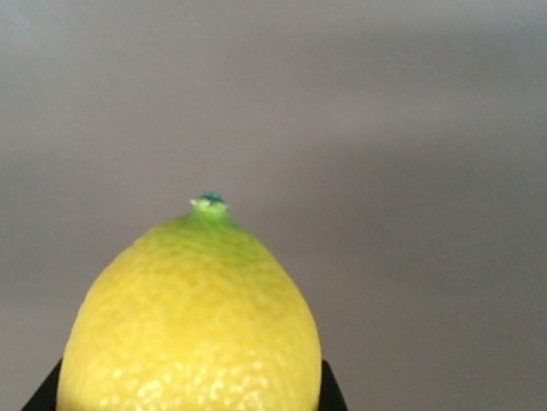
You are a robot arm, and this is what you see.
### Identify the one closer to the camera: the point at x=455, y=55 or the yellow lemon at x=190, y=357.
the yellow lemon at x=190, y=357

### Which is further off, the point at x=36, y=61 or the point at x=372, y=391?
the point at x=372, y=391

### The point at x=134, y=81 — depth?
roughly 0.280 m

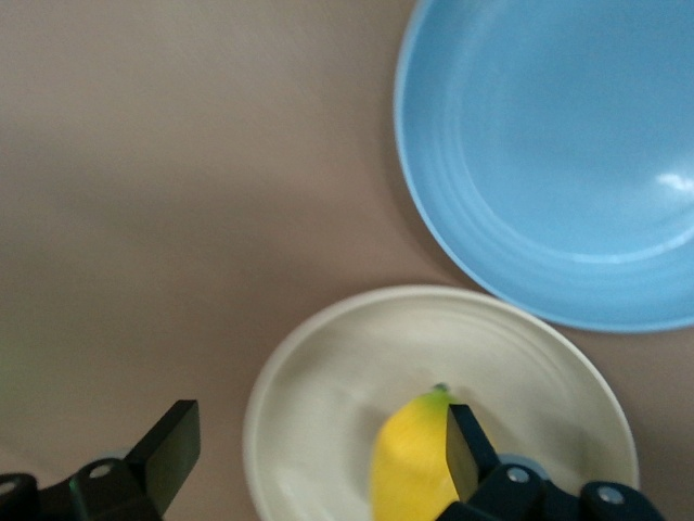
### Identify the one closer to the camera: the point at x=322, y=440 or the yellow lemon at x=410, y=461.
the yellow lemon at x=410, y=461

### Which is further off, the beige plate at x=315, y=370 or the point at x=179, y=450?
the beige plate at x=315, y=370

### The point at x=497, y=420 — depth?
roughly 0.222 m

